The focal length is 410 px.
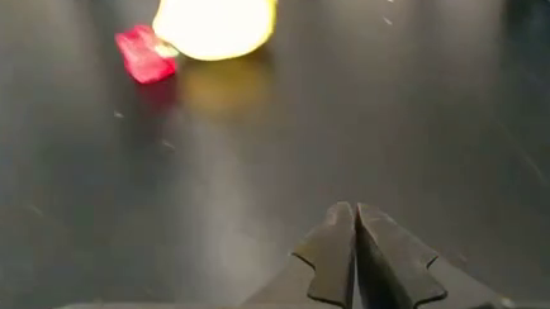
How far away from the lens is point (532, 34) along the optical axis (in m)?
0.280

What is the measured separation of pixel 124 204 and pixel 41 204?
0.129 feet

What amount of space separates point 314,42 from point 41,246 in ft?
0.631

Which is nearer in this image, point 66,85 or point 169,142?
point 169,142

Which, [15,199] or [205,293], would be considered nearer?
[205,293]

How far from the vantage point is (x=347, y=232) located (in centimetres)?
8.4

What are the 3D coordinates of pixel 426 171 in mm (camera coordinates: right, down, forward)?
(83, 9, 217)

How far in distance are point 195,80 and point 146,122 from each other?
4.0cm

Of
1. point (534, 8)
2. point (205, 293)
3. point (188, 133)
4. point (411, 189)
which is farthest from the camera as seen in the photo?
point (534, 8)

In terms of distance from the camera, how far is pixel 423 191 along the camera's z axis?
210mm

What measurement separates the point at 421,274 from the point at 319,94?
19.2cm

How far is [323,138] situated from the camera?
0.754ft

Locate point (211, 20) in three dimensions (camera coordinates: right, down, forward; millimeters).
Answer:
(-35, -75, 236)

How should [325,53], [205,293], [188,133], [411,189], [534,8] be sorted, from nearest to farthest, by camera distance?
[205,293] → [411,189] → [188,133] → [325,53] → [534,8]

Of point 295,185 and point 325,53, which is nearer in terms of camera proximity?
point 295,185

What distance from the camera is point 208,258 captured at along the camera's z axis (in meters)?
0.193

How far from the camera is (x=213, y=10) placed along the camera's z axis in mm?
232

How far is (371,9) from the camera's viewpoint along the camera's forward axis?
0.294 m

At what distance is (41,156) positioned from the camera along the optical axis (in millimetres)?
226

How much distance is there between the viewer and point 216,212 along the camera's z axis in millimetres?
206

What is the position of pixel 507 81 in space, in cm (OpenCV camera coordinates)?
(15.2, -4.8, 25.4)

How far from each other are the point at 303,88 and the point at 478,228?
12.7 cm

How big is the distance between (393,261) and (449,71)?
0.732 feet
